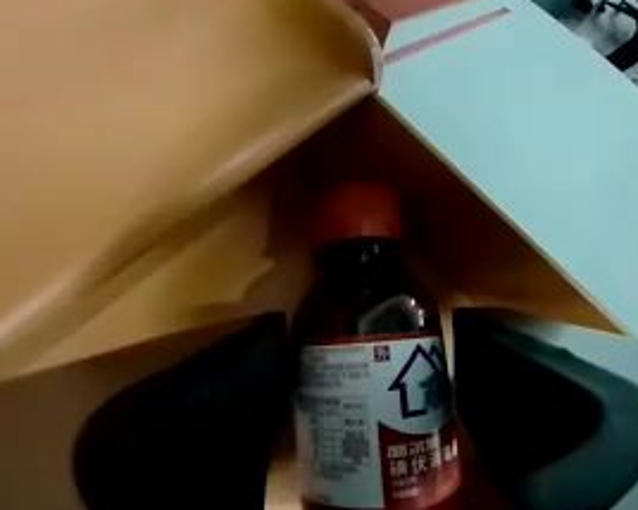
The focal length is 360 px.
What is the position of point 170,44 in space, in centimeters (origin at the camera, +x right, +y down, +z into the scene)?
(-4.5, -5.8, 8.9)

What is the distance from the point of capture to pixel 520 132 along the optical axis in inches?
7.27

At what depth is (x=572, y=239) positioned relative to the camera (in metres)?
0.17

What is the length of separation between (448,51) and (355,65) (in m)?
0.14

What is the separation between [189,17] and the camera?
9.3 centimetres

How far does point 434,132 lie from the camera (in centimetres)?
17.6

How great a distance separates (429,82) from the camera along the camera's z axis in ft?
0.61

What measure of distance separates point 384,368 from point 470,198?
5.5 centimetres

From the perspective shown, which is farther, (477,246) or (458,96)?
(458,96)

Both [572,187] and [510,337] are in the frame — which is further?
[572,187]

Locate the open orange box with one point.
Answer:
(8, 156)

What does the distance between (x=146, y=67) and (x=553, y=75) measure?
266 mm

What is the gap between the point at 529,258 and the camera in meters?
0.10

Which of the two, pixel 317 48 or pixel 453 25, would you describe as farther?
pixel 453 25

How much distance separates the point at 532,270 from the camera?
105mm

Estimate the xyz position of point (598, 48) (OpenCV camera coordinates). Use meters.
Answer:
(1.595, -1.074, 1.433)

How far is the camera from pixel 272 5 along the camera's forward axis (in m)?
0.10

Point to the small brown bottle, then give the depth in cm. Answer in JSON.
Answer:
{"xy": [374, 403], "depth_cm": 8.7}
